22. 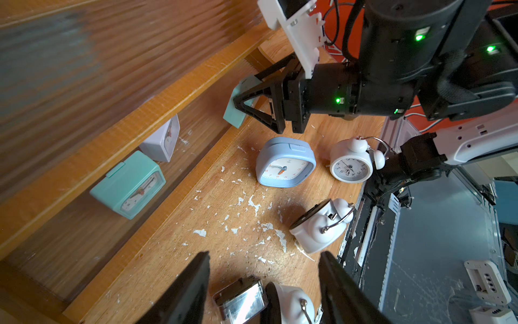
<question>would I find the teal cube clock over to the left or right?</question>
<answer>left</answer>
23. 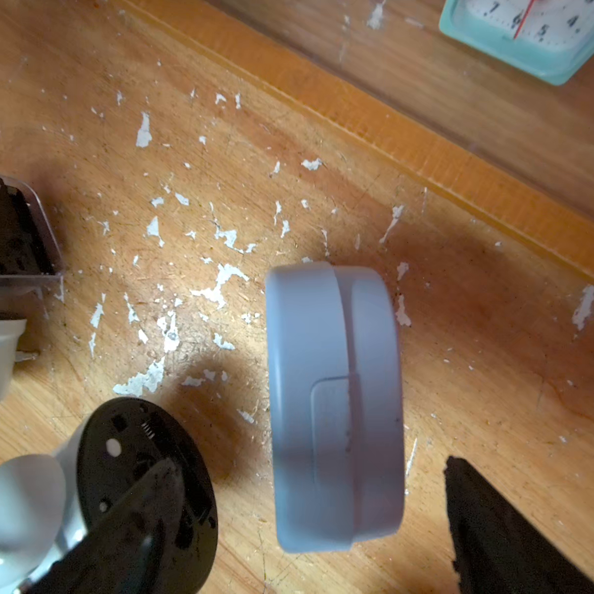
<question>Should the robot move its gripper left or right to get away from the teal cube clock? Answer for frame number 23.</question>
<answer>left</answer>
